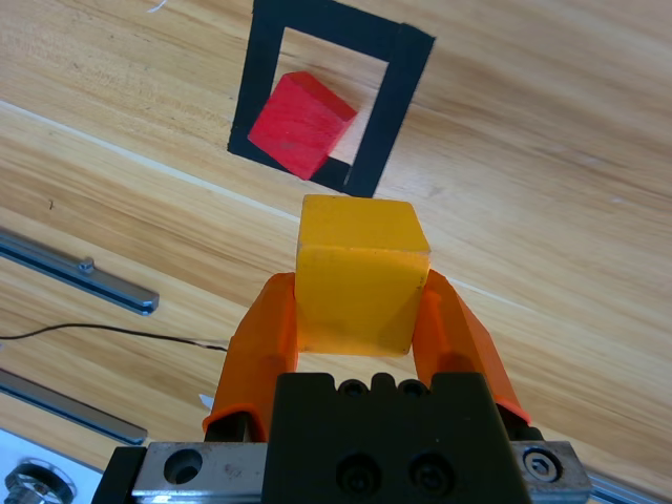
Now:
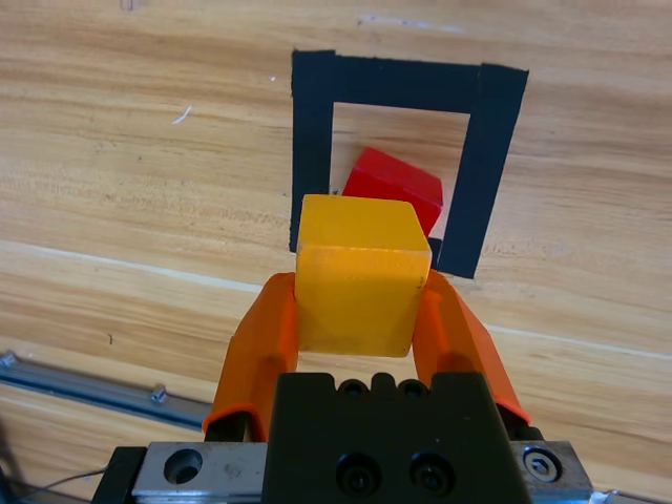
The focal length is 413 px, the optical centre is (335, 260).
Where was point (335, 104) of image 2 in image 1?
[286, 29]
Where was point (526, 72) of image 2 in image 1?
[433, 38]
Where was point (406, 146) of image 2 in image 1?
[335, 78]
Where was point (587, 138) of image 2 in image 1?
[469, 102]
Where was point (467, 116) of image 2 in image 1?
[386, 63]
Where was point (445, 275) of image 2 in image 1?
[349, 197]
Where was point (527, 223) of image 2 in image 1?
[417, 164]
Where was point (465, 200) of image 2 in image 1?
[373, 134]
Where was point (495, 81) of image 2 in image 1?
[409, 39]
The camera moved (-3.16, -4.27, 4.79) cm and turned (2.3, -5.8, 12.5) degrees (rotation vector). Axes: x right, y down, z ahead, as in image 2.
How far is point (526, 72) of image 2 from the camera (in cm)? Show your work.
Match in image 1: (433, 38)
Lens distortion: small
Corrected for the turn = (433, 38) rotated by (-2.3, 5.8, -12.5) degrees = (426, 34)
Disparity in x = 426 - 526 = -100 px
Pixels from centre = 426 - 335 = 91 px
Depth = (focal length * move right - pixels from centre * move ahead) / disparity = (413 * (-3.16) - 91 * 4.79) / (-100) = (-1305.08 - 435.89) / (-100) = -1740.97 / (-100) = 17.4 cm
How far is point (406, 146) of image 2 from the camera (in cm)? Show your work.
Match in image 1: (335, 78)
Lens distortion: small
Corrected for the turn = (335, 78) rotated by (-2.3, 5.8, -12.5) degrees = (339, 97)
Disparity in x = 339 - 406 = -67 px
Pixels from centre = 339 - 335 = 4 px
Depth = (focal length * move right - pixels from centre * move ahead) / disparity = (413 * (-3.16) - 4 * 4.79) / (-67) = (-1305.08 - 19.16) / (-67) = -1324.24 / (-67) = 19.8 cm
